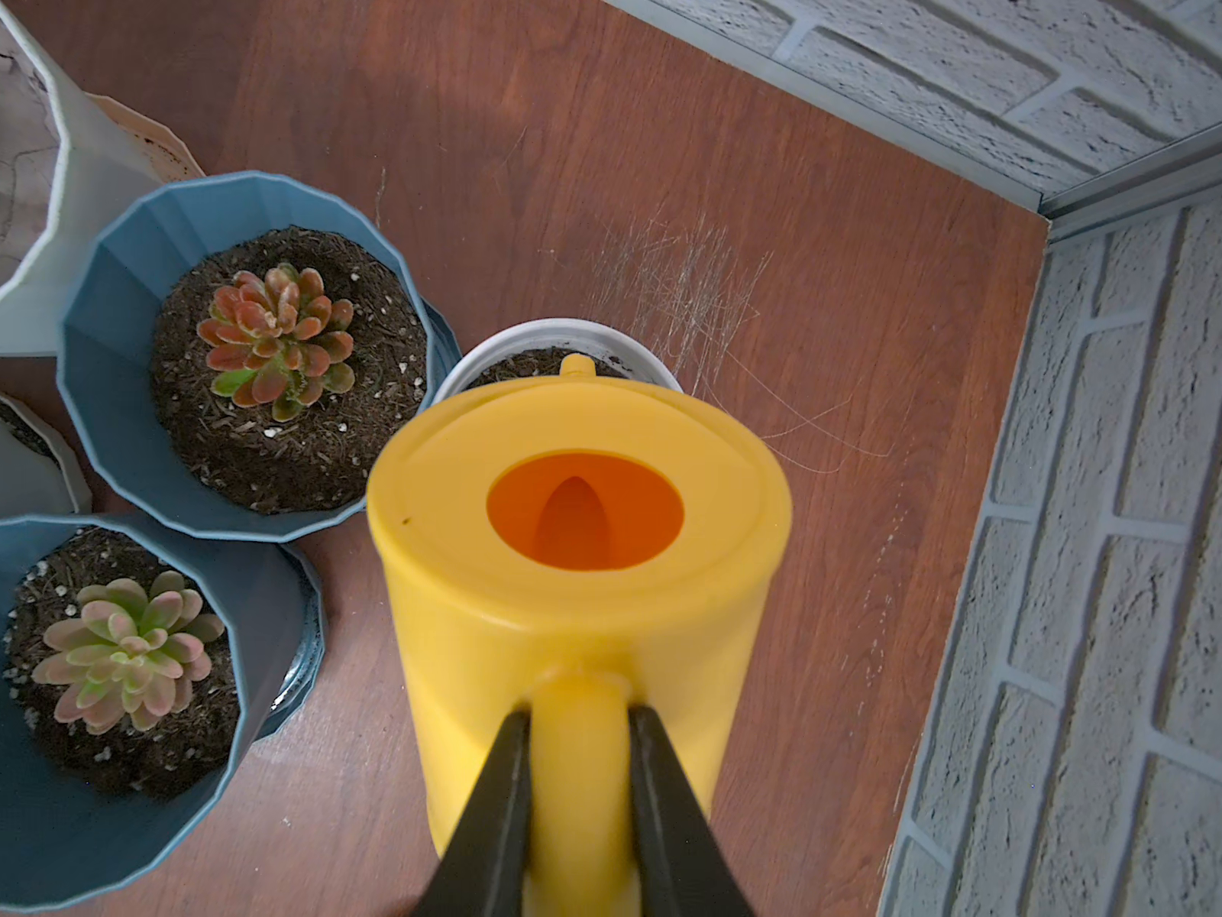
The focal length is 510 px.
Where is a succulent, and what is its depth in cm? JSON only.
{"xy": [130, 660], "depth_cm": 21.5}
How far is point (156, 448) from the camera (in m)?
0.222
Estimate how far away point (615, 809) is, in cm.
6.5
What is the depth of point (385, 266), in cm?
23.8
